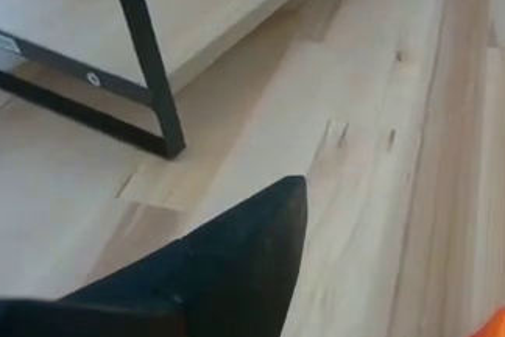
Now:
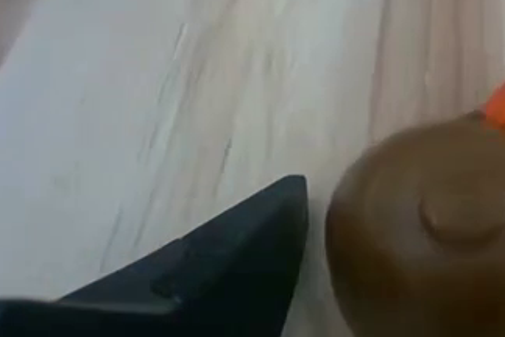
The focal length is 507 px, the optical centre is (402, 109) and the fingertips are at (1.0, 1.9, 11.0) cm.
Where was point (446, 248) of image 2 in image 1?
out of view
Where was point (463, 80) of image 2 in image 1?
[445, 324]
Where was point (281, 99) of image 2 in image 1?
[331, 325]
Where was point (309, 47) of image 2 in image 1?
[351, 289]
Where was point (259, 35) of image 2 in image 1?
[321, 275]
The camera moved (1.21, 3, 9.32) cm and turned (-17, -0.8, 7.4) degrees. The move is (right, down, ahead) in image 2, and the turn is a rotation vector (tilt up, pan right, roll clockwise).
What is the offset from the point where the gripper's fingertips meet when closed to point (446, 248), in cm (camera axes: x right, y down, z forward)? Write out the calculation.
Match in image 1: out of view, so can't triangulate
Estimated depth ≈ 7.7 cm
Right of the camera = (x - centre x) * depth / focal length = (446 - 402) * 7.7 / 507 = 0.7 cm
Down from the camera = (y - centre y) * depth / focal length = (248 - 109) * 7.7 / 507 = 2.1 cm
From the fingertips = (right, down, depth) - fingertips = (0.7, 2.1, 7.7) - (1.0, 1.9, 11.0) = (-0.3, 0.2, -3.3) cm
Is that point where the fingertips would close? maybe
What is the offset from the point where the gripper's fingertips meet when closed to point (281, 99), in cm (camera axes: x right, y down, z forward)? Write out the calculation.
Match in image 1: (331, 325)
Lens distortion: small
Corrected for the turn = (331, 325) rotated by (17, 0.8, -7.4) degrees = (360, 169)
Parallax in x = 360 - 281 = 79 px
Pixels from centre = 360 - 402 = -42 px
Depth = (focal length * move right - pixels from centre * move ahead) / parallax = (507 * 1.21 - (-42) * 9.32) / 79 = (613.47 - (-391.44)) / 79 = 1004.91 / 79 = 12.7 cm
Right of the camera = (x - centre x) * depth / focal length = (281 - 402) * 12.7 / 507 = -3.0 cm
Down from the camera = (y - centre y) * depth / focal length = (99 - 109) * 12.7 / 507 = -0.3 cm
From the fingertips = (right, down, depth) - fingertips = (-3.0, -0.3, 12.7) - (1.0, 1.9, 11.0) = (-4.0, -2.2, 1.7) cm
Is that point where the fingertips would close? no
